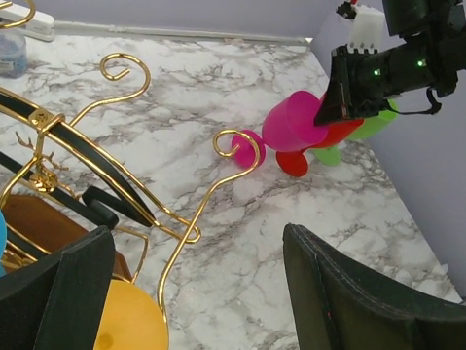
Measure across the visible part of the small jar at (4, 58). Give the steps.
Actual size ≈ 7.2 cm
Endpoints: (3, 29), (6, 77)
Apparent size = √((6 − 3)² + (77 − 29)²) = 48 px
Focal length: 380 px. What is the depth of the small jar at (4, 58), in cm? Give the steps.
Distance from the camera = focal length × actual size / apparent size = 380 × 7.2 / 48 = 57.0 cm
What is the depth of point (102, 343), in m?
0.227
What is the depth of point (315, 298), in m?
0.104
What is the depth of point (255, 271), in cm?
61.3
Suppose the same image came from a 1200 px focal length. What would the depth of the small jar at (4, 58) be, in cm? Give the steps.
Distance from the camera = focal length × actual size / apparent size = 1200 × 7.2 / 48 = 180.0 cm
